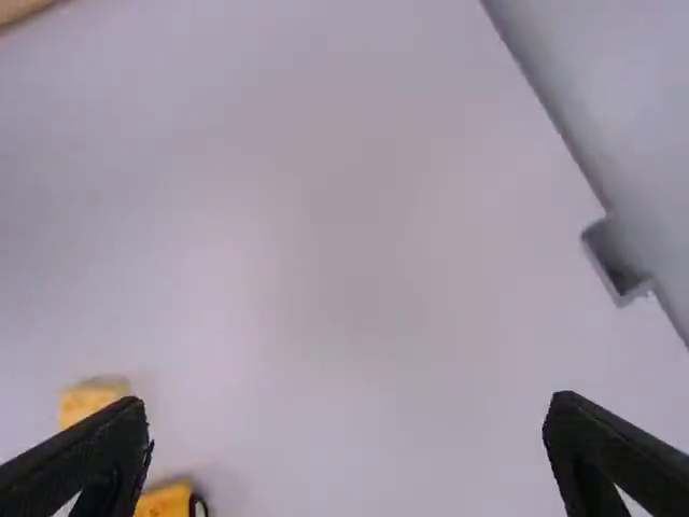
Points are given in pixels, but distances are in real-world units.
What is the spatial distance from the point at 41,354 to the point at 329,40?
290 mm

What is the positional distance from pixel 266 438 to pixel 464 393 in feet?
0.468

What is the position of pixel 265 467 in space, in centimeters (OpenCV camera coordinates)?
(-5.5, 13.9, 28.6)

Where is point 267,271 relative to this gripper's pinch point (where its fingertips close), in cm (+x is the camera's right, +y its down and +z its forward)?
(-5.4, -2.9, 19.5)

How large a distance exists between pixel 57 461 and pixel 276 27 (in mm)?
303

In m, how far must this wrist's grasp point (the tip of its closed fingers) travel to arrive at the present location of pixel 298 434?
0.214

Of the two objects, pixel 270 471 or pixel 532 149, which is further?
pixel 532 149

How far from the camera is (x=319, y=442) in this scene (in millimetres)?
290

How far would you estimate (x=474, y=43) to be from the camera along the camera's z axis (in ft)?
1.020

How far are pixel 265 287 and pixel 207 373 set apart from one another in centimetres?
7.0

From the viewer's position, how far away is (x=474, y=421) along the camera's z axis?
11.89 inches

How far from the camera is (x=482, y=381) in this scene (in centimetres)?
30.4

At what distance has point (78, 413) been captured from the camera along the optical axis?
261 mm

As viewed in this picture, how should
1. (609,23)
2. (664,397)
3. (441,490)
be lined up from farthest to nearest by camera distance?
(664,397)
(441,490)
(609,23)

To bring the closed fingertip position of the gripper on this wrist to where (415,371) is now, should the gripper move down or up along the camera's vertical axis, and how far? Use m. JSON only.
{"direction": "down", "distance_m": 0.041}

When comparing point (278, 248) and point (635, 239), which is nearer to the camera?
point (278, 248)

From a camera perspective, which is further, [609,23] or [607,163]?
[607,163]

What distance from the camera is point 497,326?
1.005ft

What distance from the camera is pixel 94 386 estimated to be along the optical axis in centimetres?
27.6

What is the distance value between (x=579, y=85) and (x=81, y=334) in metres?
0.389

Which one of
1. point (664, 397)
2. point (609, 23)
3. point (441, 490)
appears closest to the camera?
point (609, 23)

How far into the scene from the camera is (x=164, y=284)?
283 millimetres

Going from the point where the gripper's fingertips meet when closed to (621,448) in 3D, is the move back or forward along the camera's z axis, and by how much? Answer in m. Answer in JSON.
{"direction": "back", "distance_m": 0.026}

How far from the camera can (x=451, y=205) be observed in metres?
0.305

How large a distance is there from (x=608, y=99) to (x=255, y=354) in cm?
30.1

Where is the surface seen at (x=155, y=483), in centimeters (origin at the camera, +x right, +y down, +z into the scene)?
(-12.7, 14.6, 27.9)

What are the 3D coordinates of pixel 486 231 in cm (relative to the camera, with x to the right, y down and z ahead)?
(10.2, -2.4, 30.7)
